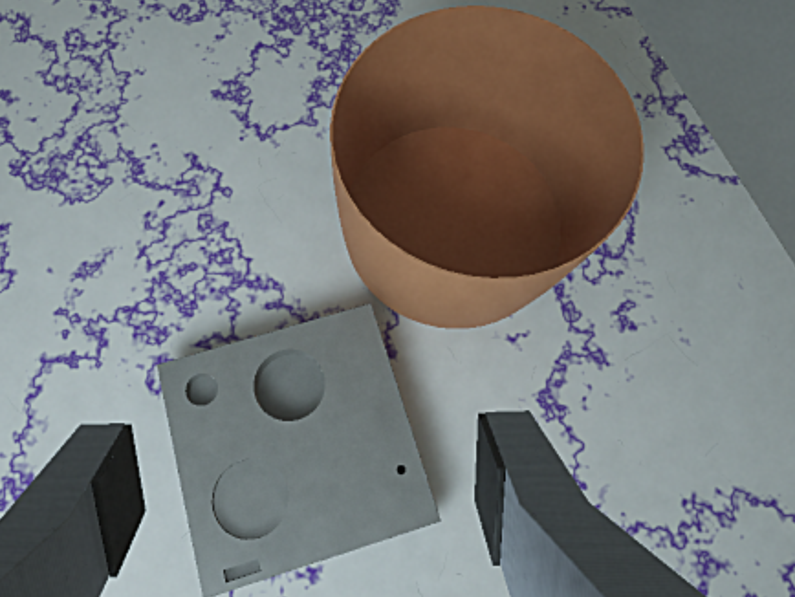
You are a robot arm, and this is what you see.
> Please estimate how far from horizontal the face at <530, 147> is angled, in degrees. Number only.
84
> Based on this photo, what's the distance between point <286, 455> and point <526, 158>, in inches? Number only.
12
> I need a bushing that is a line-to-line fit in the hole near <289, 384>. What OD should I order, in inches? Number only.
2
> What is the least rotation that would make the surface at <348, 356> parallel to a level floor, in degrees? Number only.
0
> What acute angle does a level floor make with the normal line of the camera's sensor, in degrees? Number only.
73
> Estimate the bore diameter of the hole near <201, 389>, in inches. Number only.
1
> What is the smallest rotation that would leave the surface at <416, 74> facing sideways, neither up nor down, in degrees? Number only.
2
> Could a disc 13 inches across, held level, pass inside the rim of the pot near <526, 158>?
No
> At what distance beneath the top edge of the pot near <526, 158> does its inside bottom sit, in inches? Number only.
5
